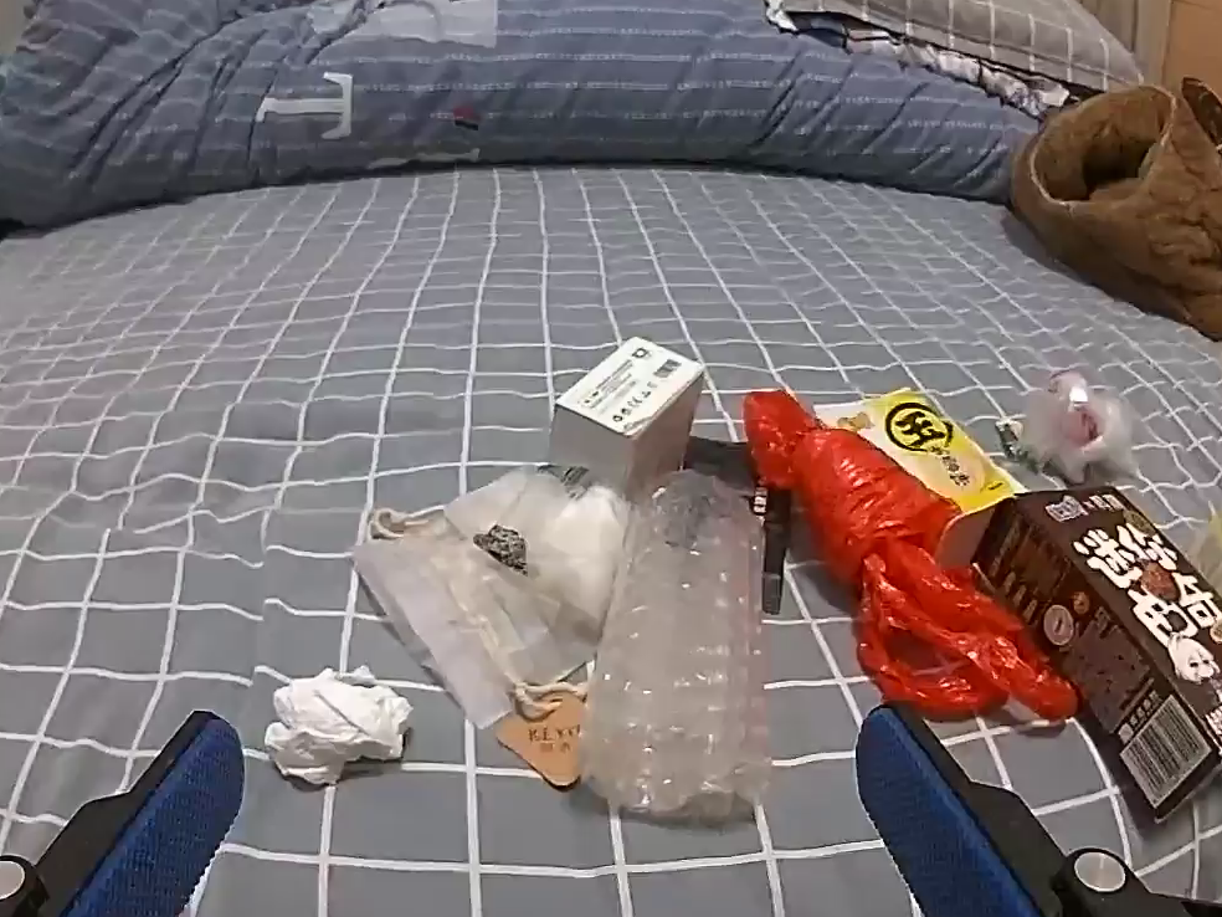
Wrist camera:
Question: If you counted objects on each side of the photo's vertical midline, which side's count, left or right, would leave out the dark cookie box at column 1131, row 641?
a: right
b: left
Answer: b: left

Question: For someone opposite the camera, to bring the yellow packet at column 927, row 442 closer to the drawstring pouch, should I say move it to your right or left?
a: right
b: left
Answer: a: right

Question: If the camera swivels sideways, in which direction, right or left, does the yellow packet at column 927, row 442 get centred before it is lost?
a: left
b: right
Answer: b: right

